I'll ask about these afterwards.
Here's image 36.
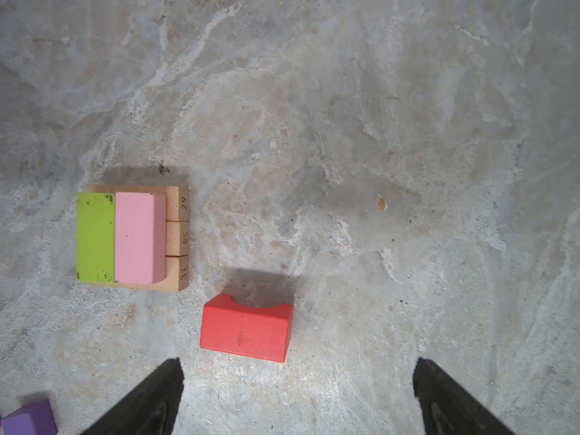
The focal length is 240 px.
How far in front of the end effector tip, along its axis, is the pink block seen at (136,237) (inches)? about 4in
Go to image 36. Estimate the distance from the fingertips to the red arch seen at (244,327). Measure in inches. about 3in
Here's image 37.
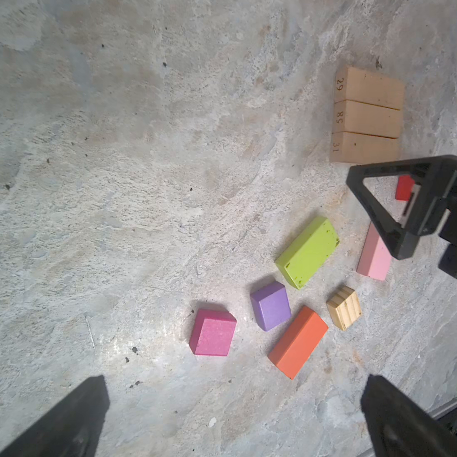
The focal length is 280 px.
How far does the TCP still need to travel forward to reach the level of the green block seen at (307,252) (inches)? about 6in
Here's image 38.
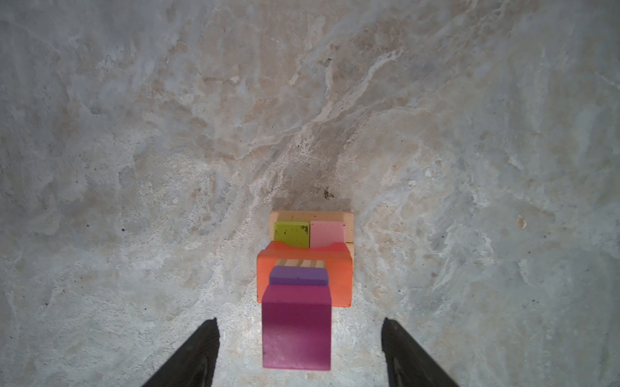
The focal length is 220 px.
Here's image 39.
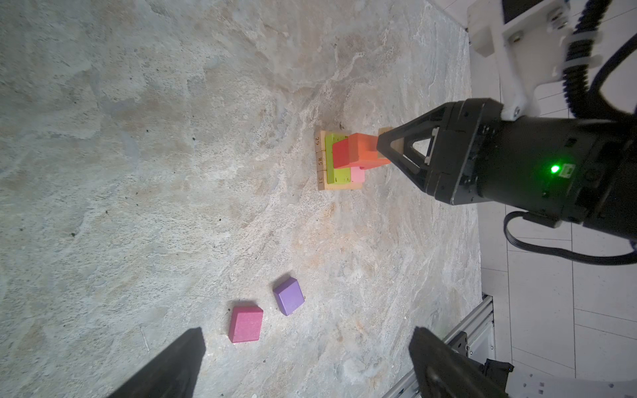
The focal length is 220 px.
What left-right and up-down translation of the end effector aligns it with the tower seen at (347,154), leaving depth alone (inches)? right 2in and up 1in
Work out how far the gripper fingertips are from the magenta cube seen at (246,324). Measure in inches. about 7in
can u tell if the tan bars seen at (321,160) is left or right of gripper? right
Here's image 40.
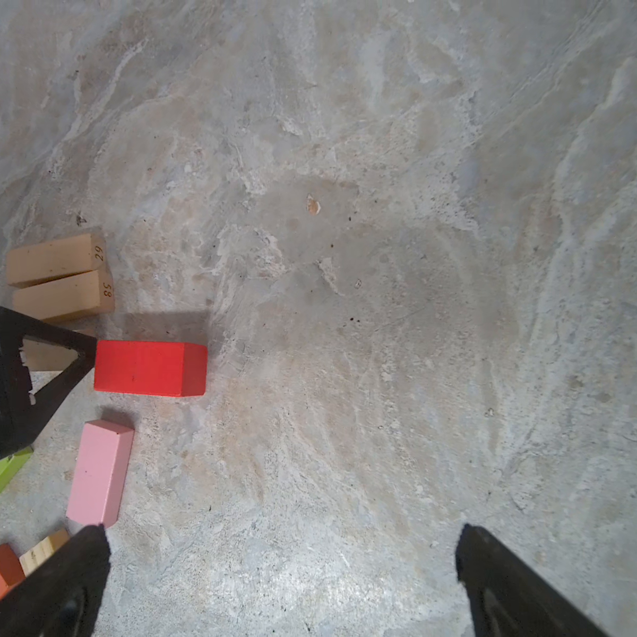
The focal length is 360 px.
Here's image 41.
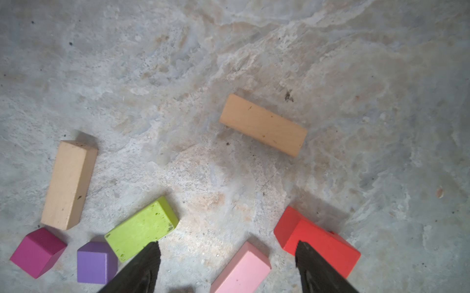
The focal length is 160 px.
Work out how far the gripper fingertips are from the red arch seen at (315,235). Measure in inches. about 3in
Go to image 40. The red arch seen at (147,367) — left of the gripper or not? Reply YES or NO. YES
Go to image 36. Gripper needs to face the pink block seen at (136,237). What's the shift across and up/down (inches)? left 4in and up 0in
